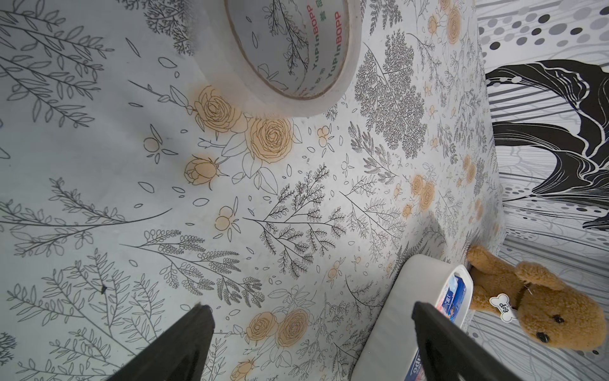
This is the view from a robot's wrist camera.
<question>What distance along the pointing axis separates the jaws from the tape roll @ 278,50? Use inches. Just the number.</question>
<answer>4.7</answer>
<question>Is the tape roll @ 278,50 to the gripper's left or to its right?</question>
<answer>left</answer>
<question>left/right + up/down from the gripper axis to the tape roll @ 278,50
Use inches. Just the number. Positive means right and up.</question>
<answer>(-0.8, 4.1)</answer>
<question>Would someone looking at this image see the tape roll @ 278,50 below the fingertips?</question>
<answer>no</answer>
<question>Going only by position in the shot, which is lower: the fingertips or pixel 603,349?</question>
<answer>pixel 603,349</answer>
